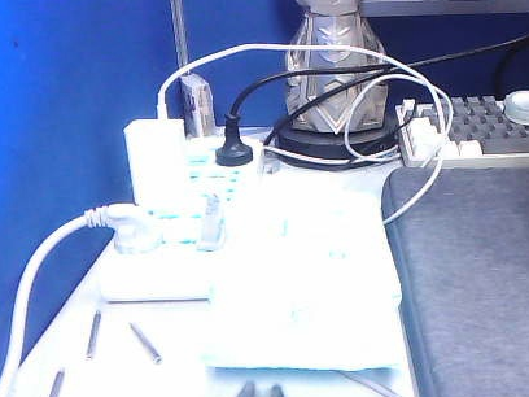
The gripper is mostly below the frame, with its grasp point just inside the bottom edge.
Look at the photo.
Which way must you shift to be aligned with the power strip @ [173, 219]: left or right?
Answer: Left
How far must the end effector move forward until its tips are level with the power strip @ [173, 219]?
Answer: 0.321 m
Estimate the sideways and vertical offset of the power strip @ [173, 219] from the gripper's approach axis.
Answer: 0.111 m to the left, then 0.192 m down
